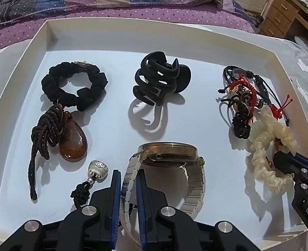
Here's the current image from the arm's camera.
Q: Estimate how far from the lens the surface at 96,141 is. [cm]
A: approx. 15 centimetres
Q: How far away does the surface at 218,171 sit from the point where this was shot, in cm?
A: approx. 16 centimetres
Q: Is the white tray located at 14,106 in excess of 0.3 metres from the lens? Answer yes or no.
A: no
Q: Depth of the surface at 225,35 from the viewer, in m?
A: approx. 0.21 metres
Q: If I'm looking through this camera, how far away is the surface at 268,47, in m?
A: approx. 0.29 metres
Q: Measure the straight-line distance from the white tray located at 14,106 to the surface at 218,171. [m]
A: approx. 0.20 metres
